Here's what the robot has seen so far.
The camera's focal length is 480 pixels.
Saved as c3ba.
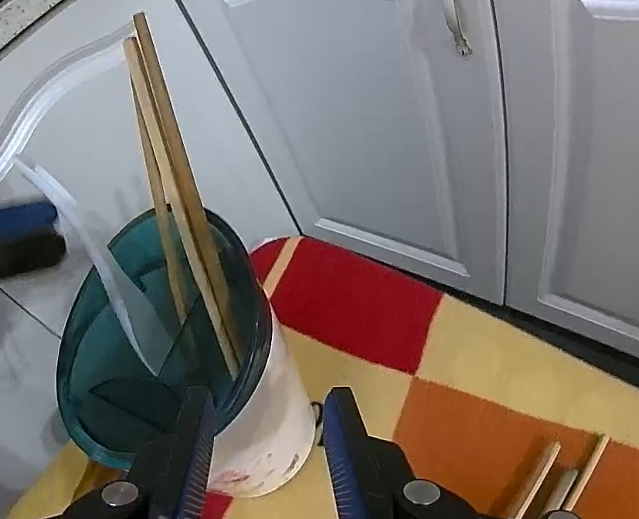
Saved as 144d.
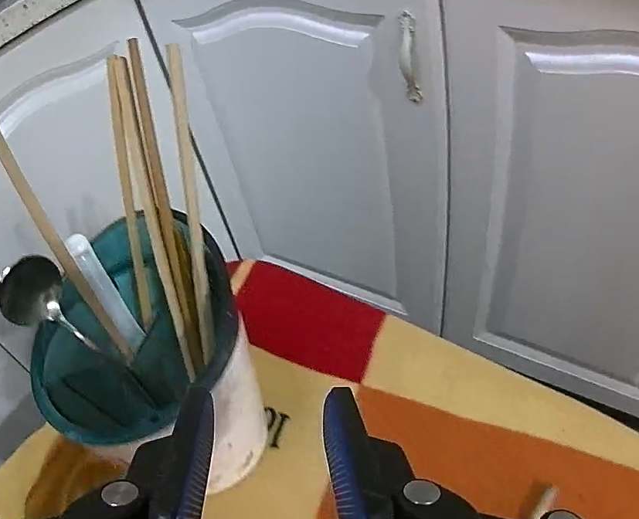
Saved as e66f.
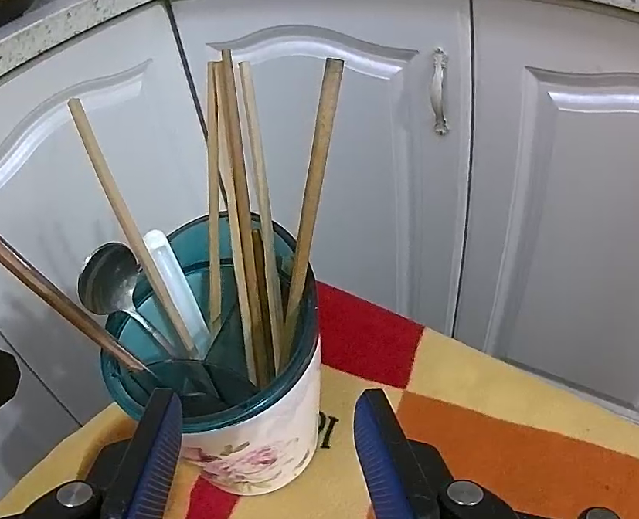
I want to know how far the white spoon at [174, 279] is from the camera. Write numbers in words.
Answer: ten inches
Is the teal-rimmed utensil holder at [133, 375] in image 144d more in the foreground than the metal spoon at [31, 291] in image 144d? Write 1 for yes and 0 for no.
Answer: 0
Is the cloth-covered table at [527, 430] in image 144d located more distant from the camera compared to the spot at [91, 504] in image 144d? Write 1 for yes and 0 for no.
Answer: 1
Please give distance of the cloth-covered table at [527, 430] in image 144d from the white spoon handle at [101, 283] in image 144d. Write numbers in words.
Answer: eleven inches
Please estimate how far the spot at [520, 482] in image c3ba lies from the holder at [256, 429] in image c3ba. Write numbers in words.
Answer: six inches
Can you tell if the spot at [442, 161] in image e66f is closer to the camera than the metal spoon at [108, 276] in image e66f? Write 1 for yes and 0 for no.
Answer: 0
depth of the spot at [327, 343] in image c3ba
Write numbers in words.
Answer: thirteen inches
